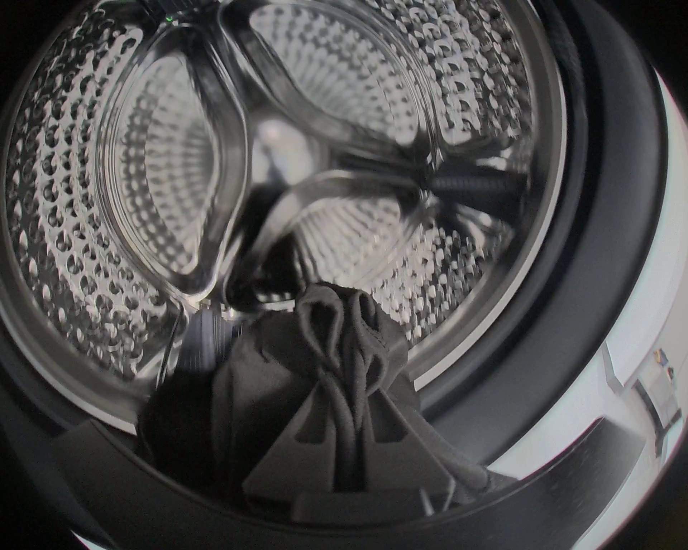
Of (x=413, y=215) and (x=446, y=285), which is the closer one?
(x=446, y=285)

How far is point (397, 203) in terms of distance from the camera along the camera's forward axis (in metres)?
0.309

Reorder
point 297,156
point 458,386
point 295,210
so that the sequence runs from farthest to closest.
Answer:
point 295,210, point 297,156, point 458,386

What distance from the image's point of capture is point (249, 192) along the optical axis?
0.185 m

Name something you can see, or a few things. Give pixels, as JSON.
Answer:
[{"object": "bunched dark garment", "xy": [264, 373]}, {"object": "dark rubber door seal", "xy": [609, 251]}]

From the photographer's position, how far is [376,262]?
13.51 inches

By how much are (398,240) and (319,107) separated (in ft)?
0.821

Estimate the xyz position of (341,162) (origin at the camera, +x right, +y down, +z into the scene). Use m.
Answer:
(-0.003, -0.143, 0.216)

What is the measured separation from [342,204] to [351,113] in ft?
0.418

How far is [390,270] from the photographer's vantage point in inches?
12.72

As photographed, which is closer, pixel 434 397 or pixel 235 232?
pixel 434 397

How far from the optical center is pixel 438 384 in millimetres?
113

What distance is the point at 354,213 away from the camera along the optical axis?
0.283 m

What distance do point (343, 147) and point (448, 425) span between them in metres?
0.293

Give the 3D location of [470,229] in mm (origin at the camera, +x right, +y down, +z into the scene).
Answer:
(190, -68, 242)

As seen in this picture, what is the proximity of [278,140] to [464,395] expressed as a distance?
0.928 ft

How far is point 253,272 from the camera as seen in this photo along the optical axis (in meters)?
0.259

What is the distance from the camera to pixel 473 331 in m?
0.118
